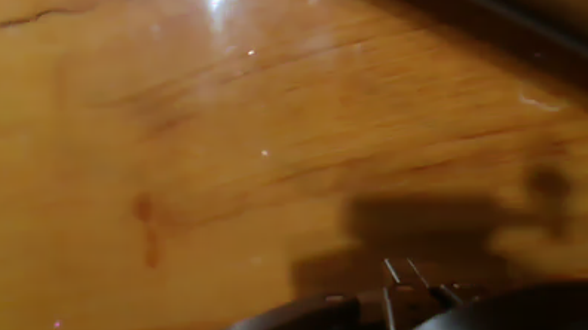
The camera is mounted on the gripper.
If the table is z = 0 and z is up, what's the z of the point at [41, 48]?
0.0 centimetres
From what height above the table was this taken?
44.9 centimetres
